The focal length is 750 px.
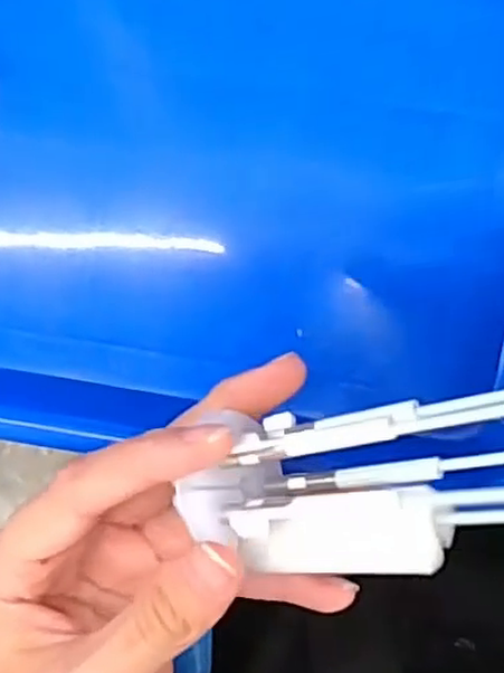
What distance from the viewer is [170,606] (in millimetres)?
167

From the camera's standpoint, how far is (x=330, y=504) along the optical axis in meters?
0.165

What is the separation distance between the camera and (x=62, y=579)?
19.5cm

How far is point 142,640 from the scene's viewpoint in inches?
6.55

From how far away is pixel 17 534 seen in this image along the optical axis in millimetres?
181

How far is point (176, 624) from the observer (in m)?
0.166

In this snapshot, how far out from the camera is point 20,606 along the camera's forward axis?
0.604ft
